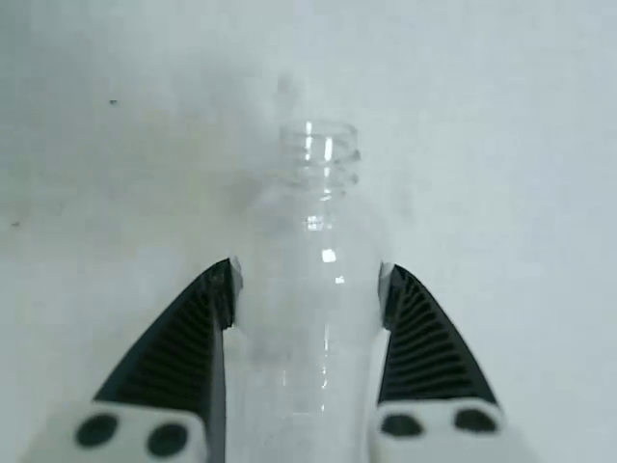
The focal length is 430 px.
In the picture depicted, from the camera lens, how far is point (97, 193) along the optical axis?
0.489 feet

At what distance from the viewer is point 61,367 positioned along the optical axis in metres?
0.168

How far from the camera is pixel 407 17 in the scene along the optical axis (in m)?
0.143

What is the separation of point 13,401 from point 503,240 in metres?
0.202

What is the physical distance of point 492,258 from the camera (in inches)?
6.75

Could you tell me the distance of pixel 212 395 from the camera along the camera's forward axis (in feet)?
0.292

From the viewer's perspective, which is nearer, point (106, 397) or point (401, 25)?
point (106, 397)

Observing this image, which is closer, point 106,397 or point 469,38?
point 106,397

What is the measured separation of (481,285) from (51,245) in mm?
161

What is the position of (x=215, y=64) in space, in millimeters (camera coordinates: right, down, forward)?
(-33, -54, 141)

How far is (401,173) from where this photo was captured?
15.8 centimetres

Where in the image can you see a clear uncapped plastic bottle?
(319, 192)

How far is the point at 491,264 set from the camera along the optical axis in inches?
6.78

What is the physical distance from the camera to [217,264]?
13.5 cm

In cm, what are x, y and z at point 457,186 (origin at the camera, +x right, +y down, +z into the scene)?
(5.2, -1.7, 16.1)

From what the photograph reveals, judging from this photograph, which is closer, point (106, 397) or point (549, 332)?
point (106, 397)

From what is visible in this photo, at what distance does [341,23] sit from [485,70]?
0.052 m

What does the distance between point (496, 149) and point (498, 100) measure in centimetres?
1.7
